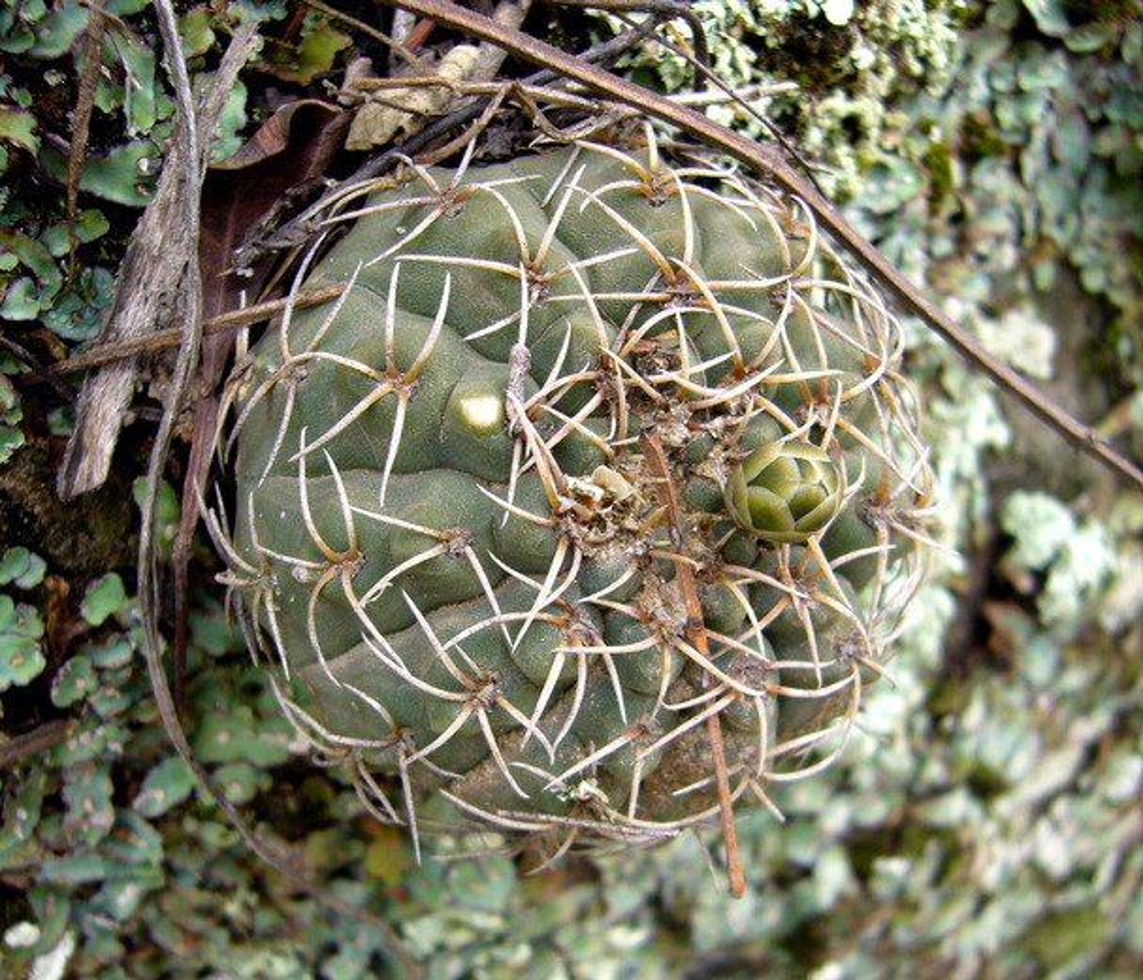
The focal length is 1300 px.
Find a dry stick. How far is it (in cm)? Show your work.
Position in the image: (695, 641)
Edge pixels: (654, 430), (740, 894)
Apparent size = sqrt((740 - 654)^2 + (894 - 430)^2) = 472 px
True size: about 5.1 cm
Distance = focal length * true size / apparent size = 1300 * 5.1 / 472 = 14.0 cm
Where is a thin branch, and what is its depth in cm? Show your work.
Position in the image: (160, 453)
Edge pixels: (160, 0), (273, 867)
Apparent size = sqrt((273 - 160)^2 + (867 - 0)^2) = 874 px
True size: about 10.5 cm
Distance = focal length * true size / apparent size = 1300 * 10.5 / 874 = 15.6 cm
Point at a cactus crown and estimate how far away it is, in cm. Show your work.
Position in the image: (575, 490)
Edge pixels: (287, 711), (863, 281)
Apparent size = sqrt((863 - 287)^2 + (711 - 281)^2) = 719 px
True size: about 7.9 cm
Distance = focal length * true size / apparent size = 1300 * 7.9 / 719 = 14.3 cm
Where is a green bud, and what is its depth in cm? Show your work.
Position in the image: (784, 492)
Edge pixels: (727, 506), (840, 477)
Apparent size = sqrt((840 - 727)^2 + (506 - 477)^2) = 117 px
True size: about 1.2 cm
Distance = focal length * true size / apparent size = 1300 * 1.2 / 117 = 13.3 cm
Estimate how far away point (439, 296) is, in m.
0.143
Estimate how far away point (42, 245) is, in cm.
16.4
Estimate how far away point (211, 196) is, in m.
0.164
